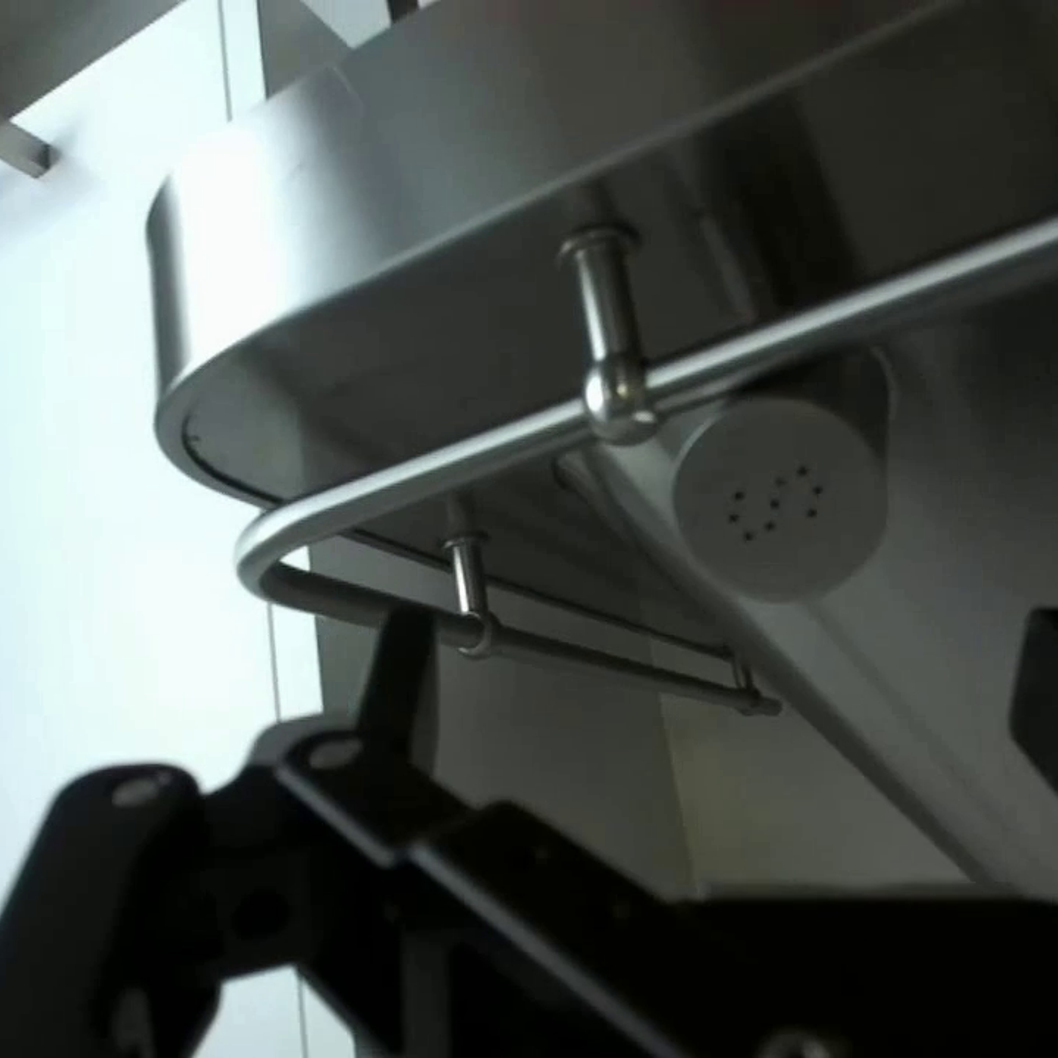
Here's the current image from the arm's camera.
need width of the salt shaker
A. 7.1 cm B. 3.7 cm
B
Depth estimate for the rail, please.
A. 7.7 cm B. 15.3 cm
B
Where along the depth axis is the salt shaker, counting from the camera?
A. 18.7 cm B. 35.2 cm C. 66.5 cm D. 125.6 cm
A
